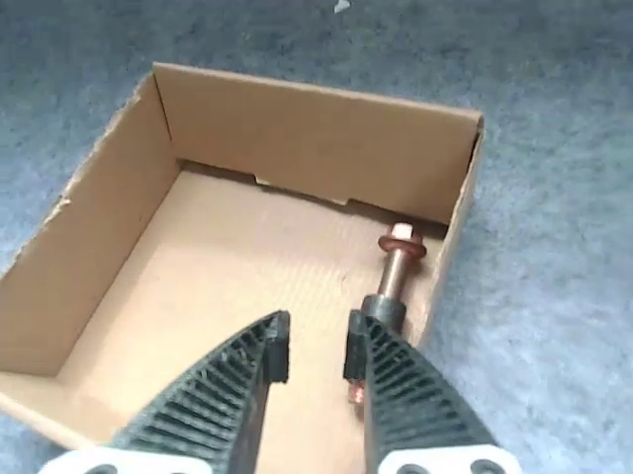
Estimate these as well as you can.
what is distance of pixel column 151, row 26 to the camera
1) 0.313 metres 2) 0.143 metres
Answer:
1) 0.313 metres
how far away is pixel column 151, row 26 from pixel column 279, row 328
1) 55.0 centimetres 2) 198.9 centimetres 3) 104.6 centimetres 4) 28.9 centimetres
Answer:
4) 28.9 centimetres
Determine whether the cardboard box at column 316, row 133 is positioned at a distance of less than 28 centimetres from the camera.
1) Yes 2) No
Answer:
1) Yes
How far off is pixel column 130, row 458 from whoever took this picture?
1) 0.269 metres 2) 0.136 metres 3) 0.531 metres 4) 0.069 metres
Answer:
4) 0.069 metres
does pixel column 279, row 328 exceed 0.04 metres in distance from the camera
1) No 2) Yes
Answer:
2) Yes
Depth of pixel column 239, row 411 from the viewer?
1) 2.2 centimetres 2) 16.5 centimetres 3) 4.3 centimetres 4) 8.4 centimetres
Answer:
4) 8.4 centimetres
